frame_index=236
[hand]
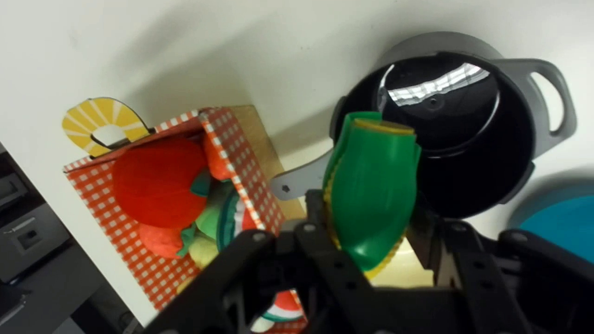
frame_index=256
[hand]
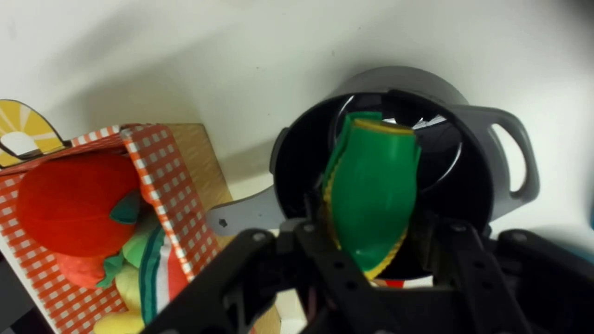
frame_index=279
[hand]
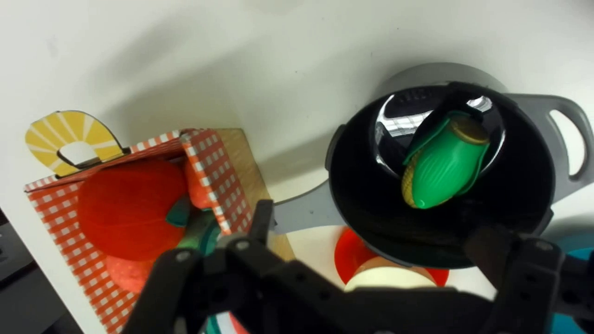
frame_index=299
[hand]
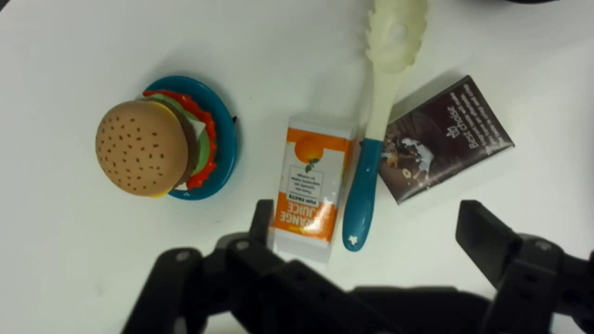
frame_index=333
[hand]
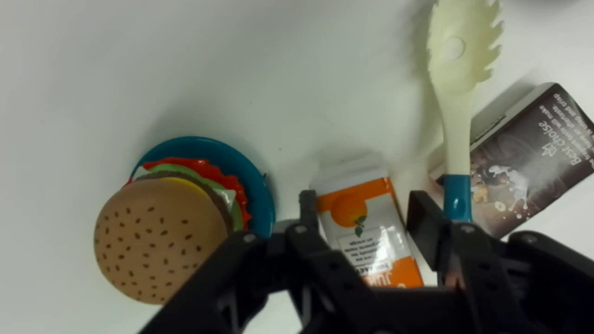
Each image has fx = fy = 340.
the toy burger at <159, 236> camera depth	0.15 meters
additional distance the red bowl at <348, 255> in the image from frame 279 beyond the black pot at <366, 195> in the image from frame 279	0.06 meters
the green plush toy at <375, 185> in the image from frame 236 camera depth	0.13 meters
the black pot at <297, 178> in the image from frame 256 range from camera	0.22 meters
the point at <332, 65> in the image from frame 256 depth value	0.25 meters
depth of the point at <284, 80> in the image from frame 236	0.31 meters
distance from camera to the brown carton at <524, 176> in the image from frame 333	0.17 meters
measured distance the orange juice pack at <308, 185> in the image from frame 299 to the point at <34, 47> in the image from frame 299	0.29 meters
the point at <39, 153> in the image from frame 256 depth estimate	0.23 meters
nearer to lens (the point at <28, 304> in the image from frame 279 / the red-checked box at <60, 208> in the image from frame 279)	The red-checked box at <60, 208> in the image from frame 279
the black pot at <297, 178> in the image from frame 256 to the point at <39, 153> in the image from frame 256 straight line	0.18 meters
